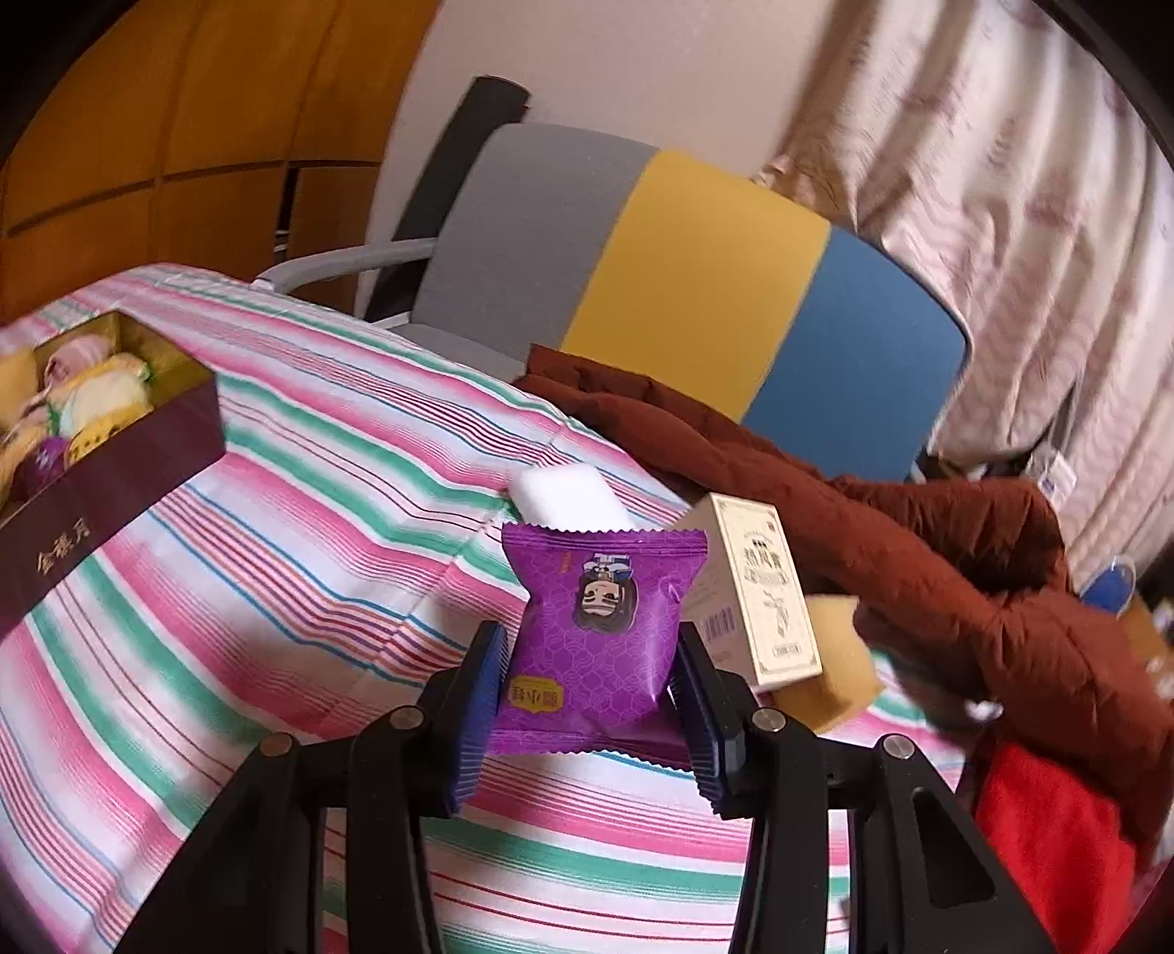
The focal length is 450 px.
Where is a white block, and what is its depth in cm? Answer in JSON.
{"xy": [574, 499], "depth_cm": 25.5}
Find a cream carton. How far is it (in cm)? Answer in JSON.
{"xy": [762, 585], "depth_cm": 20.0}
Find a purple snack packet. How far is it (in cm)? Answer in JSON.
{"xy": [603, 632], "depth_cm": 10.2}
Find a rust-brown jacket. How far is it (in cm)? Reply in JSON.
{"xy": [918, 550], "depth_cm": 25.3}
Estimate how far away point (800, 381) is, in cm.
75.0
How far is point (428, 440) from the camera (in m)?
0.290
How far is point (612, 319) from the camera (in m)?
0.802
